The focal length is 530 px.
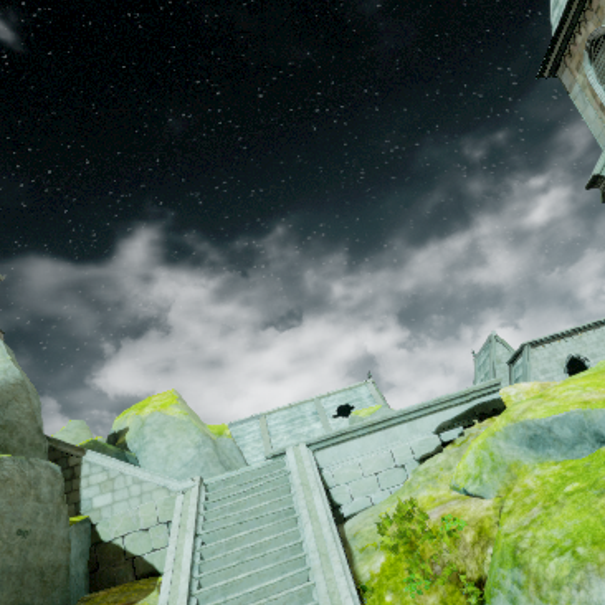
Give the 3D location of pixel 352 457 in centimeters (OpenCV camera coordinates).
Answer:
(128, 384, 1258)

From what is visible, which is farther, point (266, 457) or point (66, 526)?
point (266, 457)

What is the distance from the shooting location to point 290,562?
891 cm

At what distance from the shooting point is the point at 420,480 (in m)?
11.2

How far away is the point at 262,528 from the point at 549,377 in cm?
2784

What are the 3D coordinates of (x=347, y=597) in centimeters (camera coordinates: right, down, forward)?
(70, 446, 751)

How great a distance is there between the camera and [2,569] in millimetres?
7721

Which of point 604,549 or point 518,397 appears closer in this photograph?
point 604,549

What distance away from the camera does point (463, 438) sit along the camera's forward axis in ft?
39.8

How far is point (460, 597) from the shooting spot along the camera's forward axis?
7.67 metres

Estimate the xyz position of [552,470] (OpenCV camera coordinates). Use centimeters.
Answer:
(459, 309, 889)

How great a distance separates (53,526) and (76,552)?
8.14 feet

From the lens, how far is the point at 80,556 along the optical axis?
10984 millimetres

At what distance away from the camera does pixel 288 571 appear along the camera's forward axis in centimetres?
886

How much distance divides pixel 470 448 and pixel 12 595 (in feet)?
26.9

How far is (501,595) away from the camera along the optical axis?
6.98m

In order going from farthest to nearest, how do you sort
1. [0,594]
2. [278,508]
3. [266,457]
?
[266,457] → [278,508] → [0,594]

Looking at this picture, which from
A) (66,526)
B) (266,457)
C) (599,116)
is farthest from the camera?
(266,457)

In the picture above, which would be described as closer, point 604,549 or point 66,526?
point 604,549

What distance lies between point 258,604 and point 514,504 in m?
4.54

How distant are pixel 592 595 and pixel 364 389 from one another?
49.3 metres

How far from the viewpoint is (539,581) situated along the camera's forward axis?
6.49 meters

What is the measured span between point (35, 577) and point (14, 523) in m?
0.92
